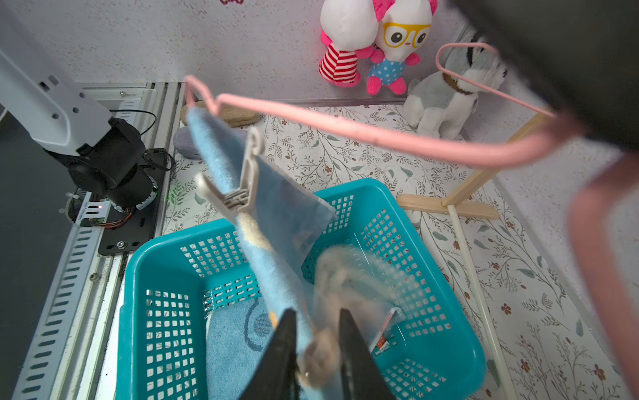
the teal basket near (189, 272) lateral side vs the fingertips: left
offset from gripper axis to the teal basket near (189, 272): left: 18.4 cm; down: 14.6 cm
